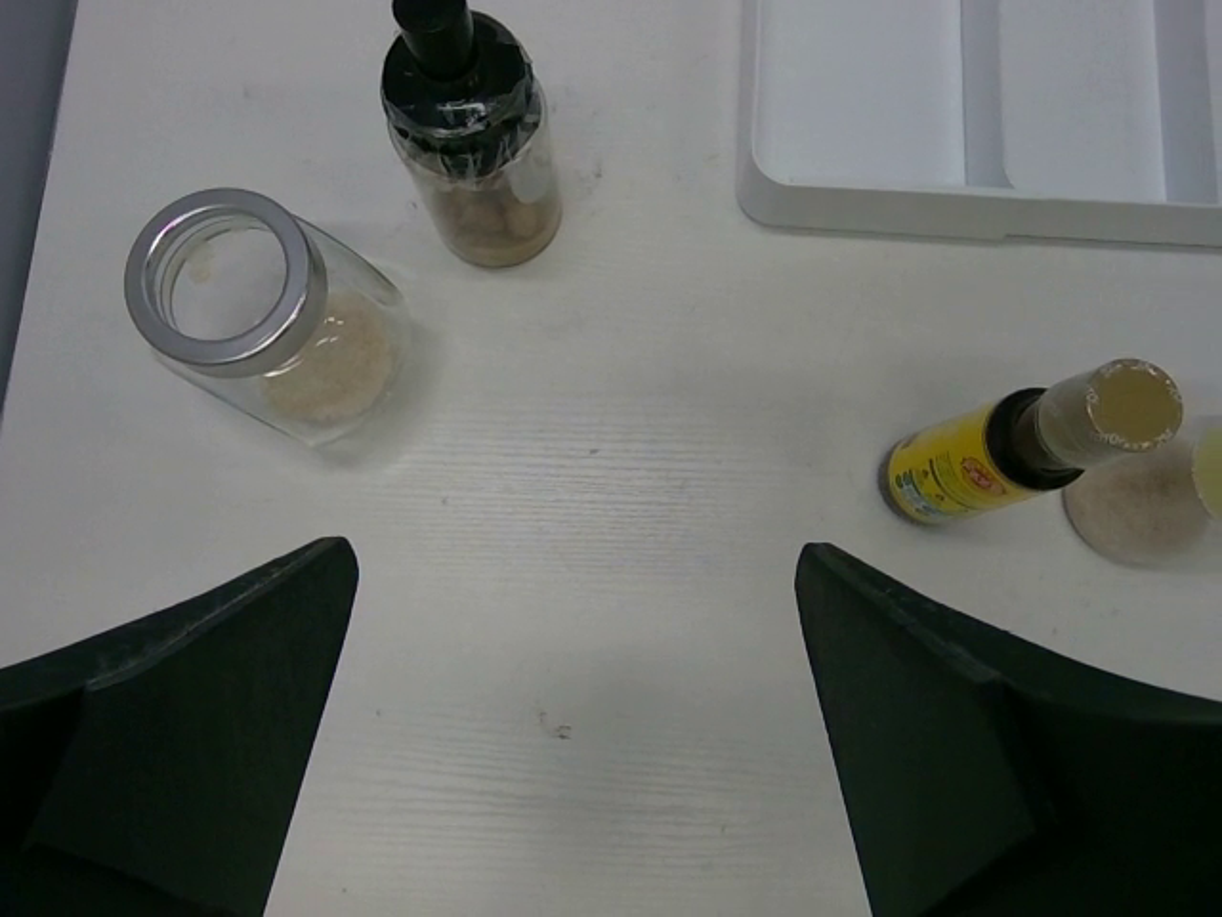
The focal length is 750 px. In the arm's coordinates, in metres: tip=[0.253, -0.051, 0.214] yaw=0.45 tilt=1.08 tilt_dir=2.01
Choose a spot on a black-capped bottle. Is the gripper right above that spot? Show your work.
Black-capped bottle: at (466, 134)
Spot straight below the gripper: (584, 592)
Error right in the picture ≈ -0.042 m
Error up in the picture ≈ 0.159 m
Picture right, in the arm's axes = (cos(yaw), sin(yaw)) = (cos(0.45), sin(0.45)) = (0.900, 0.435)
Picture up, in the arm's axes = (-sin(yaw), cos(yaw)) = (-0.435, 0.900)
Move = error right · picture right + error up · picture up = -0.042 · (0.900, 0.435) + 0.159 · (-0.435, 0.900) = (-0.107, 0.125) m
Goal = tip + move = (0.253, -0.051) + (-0.107, 0.125) = (0.146, 0.074) m
Length of the move = √((-0.107)² + 0.125²) = 0.165 m
Lined up (within 0.02 m)? 0.165 ≥ 0.02, so no
